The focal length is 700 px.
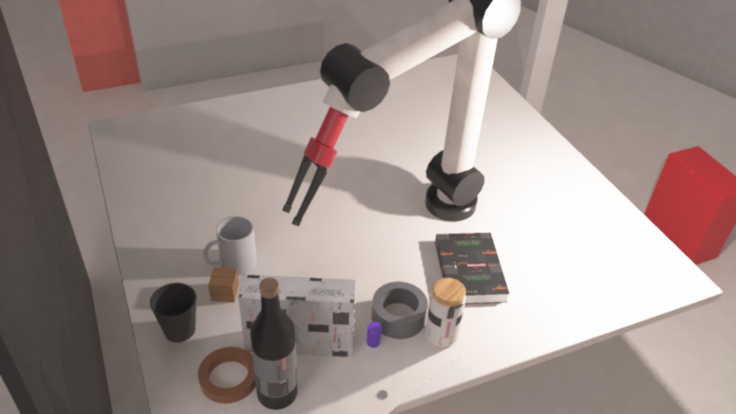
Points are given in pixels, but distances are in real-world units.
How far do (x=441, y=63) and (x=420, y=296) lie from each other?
3.409 feet

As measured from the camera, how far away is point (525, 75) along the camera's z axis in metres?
2.82

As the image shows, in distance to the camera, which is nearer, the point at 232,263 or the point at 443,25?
the point at 443,25

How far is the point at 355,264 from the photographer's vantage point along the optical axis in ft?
5.19

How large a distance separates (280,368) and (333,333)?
158 millimetres

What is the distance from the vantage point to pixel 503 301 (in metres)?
1.51

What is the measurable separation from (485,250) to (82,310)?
1056 millimetres

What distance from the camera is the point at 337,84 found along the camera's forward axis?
1355mm

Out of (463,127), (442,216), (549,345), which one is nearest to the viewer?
(549,345)

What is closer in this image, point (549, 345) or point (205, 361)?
point (205, 361)

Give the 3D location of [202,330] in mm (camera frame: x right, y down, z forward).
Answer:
(-335, 250, 1427)

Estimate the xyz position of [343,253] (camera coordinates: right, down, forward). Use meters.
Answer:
(-0.055, 0.106, 1.606)

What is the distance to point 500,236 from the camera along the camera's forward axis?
166.8 centimetres

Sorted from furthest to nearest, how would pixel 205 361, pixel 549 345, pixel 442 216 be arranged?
pixel 442 216 > pixel 549 345 > pixel 205 361

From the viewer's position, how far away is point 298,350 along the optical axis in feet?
4.53

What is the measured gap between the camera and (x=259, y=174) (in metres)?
1.80

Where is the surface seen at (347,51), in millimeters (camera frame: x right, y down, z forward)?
(-39, -302, 1367)

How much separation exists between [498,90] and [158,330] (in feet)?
4.11

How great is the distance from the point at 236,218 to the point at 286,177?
0.29 m

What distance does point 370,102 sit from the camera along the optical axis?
1.38 meters

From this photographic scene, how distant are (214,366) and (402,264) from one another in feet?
1.55

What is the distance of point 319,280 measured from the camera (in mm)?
1320

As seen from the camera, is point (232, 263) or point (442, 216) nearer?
point (232, 263)
